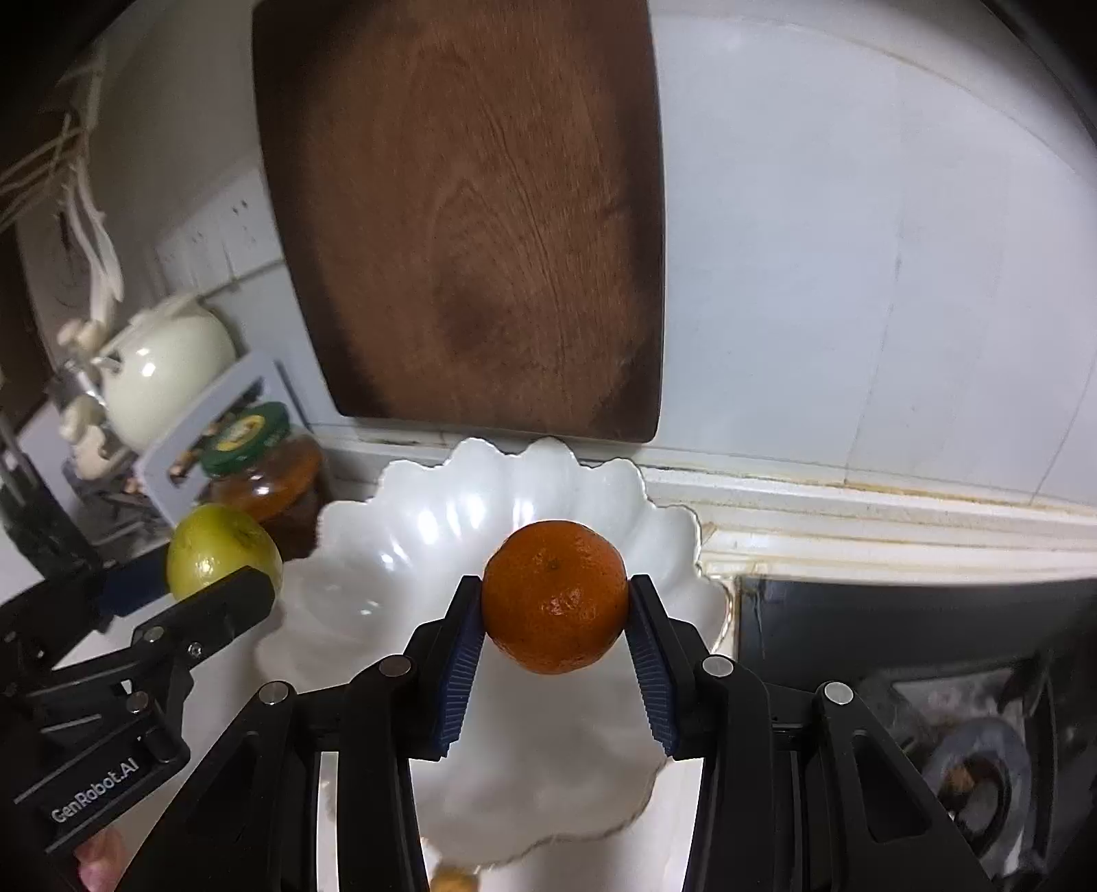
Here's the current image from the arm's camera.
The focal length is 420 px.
80 mm of clearance, enough for the orange at (x=554, y=595)?
Yes

